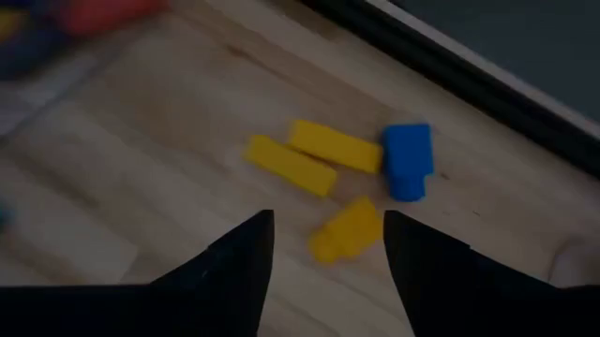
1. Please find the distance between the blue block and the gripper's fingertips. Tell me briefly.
About 137 mm.
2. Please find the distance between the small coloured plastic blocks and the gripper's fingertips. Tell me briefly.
About 140 mm.
